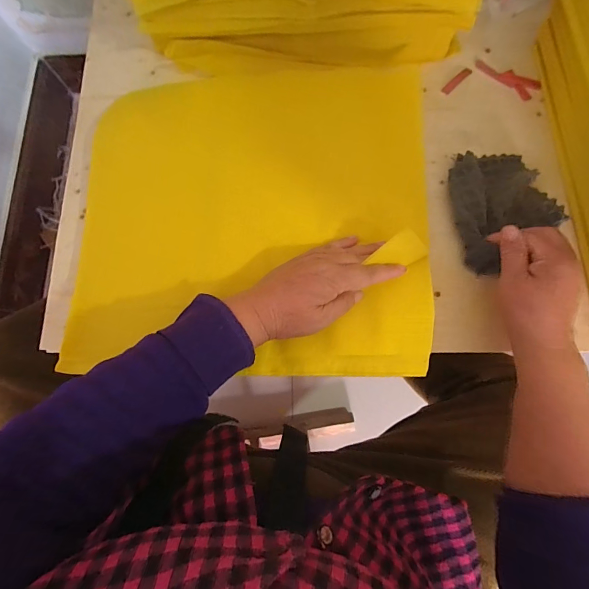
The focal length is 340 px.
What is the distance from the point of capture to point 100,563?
190mm

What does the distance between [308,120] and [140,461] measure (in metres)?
0.369

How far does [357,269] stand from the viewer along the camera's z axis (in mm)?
297

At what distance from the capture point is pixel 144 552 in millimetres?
193

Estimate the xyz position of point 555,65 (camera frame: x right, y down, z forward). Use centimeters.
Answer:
(29.7, -26.1, 37.1)

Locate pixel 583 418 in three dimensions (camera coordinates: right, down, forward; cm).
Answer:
(21.5, 9.1, 25.2)

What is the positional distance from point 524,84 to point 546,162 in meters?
0.108

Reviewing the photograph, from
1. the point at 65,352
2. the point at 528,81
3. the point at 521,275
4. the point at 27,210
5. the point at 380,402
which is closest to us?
the point at 521,275

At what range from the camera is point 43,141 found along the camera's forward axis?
2.600 feet

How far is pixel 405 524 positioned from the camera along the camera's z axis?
332mm

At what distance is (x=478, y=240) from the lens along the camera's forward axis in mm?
342

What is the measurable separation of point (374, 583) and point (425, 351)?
18.1 centimetres

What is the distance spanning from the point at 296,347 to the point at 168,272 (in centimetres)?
15.0

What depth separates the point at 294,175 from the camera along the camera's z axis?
0.366m

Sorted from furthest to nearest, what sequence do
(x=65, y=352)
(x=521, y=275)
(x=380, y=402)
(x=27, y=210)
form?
(x=27, y=210) > (x=380, y=402) > (x=65, y=352) > (x=521, y=275)

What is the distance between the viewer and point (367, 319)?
1.044 ft

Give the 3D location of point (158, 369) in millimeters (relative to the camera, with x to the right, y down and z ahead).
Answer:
(-101, 55, 253)

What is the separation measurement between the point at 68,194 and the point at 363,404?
24.64 inches

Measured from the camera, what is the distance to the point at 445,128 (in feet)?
1.288

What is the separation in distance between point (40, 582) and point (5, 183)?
32.75 inches

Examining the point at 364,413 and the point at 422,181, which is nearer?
the point at 422,181

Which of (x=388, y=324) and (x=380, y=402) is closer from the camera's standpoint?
(x=388, y=324)

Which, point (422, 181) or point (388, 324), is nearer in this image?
point (388, 324)
